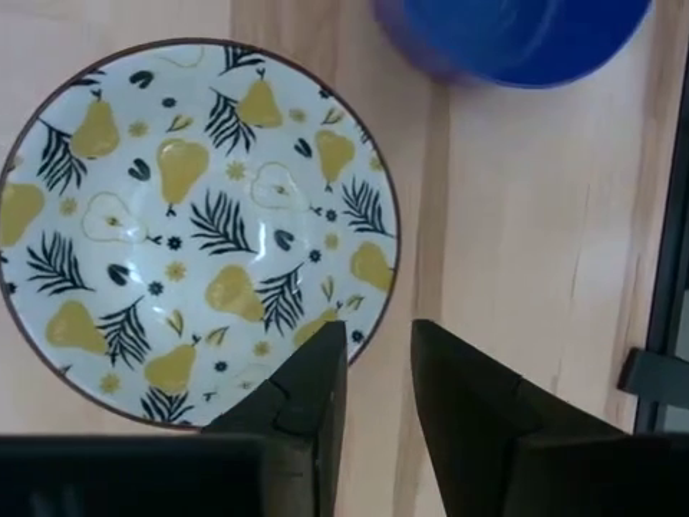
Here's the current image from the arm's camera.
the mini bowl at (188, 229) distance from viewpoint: 7.5 inches
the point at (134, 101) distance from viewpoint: 5.9 inches
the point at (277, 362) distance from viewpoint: 6.9 inches
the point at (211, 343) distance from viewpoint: 7.1 inches
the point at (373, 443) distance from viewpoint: 8.9 inches
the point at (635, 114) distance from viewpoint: 9.5 inches
